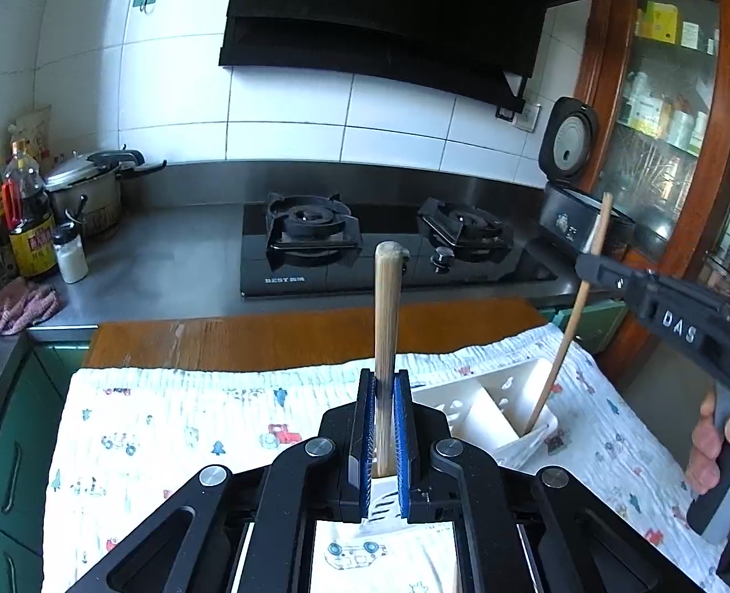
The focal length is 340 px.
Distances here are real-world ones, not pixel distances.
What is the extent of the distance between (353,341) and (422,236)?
0.473 m

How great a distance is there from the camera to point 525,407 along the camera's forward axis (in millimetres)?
284

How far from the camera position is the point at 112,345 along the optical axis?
1.292ft

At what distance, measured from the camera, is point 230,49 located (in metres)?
0.620

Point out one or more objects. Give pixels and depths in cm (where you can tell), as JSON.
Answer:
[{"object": "tabletop", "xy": [292, 332], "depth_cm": 48.5}, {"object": "wooden-handled utensil", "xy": [388, 317]}, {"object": "printed cloth", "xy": [170, 434], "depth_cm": 30.9}]

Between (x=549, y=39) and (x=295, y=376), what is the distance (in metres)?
1.317

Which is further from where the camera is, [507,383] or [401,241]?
[401,241]

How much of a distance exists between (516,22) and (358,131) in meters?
0.611

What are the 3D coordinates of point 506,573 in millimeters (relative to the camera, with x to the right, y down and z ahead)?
(22, 45, 38)

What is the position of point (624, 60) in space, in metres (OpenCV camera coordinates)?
(0.920, -0.857, 0.732)

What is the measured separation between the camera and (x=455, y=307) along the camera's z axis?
60.3 centimetres

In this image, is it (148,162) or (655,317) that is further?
(148,162)

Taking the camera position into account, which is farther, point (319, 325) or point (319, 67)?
point (319, 67)

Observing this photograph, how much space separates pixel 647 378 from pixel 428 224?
4.144ft

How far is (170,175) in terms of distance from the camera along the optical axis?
2.571ft

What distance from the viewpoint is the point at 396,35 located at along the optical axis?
68.6 cm

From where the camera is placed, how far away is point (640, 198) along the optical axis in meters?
0.875

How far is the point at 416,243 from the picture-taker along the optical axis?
82.7 centimetres
